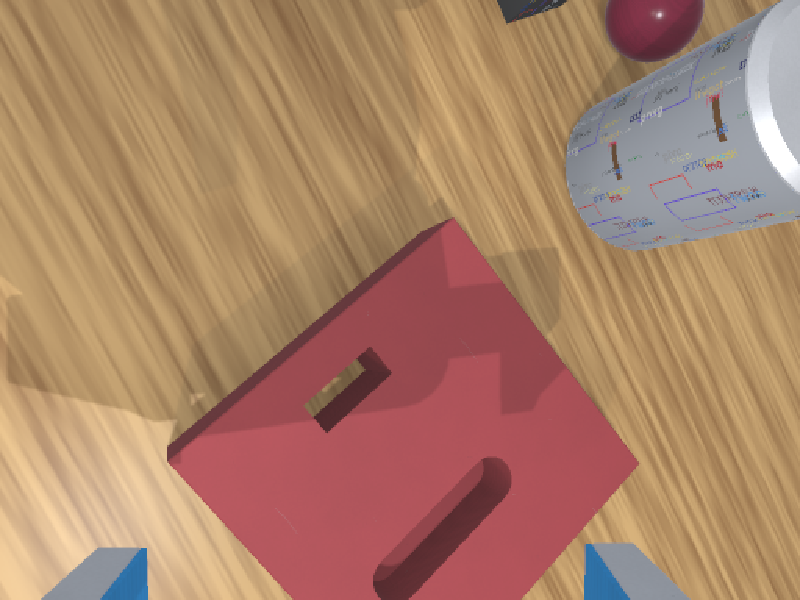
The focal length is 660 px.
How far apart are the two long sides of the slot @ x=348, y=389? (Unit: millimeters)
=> 13
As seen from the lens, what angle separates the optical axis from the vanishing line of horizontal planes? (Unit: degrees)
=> 70
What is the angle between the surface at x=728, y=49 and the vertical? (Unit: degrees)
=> 1
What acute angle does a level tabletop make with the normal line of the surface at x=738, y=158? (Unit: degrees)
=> 0
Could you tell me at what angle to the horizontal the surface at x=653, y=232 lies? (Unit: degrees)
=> 90
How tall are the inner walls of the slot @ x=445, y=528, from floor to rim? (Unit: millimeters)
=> 24
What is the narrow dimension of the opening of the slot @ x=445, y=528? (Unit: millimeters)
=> 18
